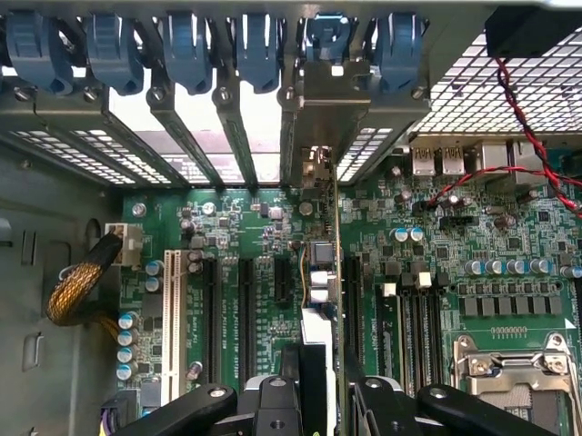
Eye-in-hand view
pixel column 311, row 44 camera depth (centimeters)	10.4
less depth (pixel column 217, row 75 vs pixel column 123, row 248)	pixel column 217, row 75
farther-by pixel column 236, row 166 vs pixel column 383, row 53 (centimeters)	8.4
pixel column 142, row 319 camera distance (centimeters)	20.7
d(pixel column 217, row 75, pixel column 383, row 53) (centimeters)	4.9
